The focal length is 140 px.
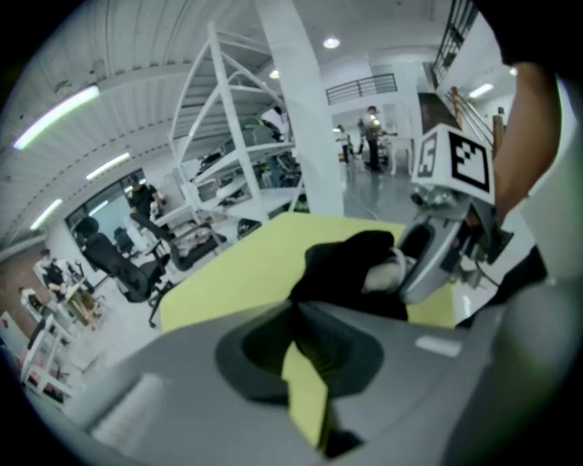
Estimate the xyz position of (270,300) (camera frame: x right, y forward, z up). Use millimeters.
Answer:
(-50, 272, -142)

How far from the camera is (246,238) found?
517mm

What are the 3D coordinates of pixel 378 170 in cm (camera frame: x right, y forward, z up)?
(207.7, 288.3, 155.9)

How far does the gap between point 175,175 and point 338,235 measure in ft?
18.07

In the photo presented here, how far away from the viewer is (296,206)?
4.828 feet

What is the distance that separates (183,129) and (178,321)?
2.44 m

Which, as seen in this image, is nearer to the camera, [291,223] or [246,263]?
[246,263]

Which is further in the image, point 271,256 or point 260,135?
point 260,135

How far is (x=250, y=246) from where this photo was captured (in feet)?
1.53

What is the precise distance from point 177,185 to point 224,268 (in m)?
5.25

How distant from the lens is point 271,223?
58.2cm

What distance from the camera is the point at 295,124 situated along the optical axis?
2.677 feet

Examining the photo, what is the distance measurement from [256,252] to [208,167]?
157.4cm

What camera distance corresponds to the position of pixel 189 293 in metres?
0.32

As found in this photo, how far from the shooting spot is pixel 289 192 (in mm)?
1245

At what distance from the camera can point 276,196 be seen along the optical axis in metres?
1.22

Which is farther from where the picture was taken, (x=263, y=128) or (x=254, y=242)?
(x=263, y=128)

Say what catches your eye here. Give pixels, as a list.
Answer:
- hair dryer (391,268)
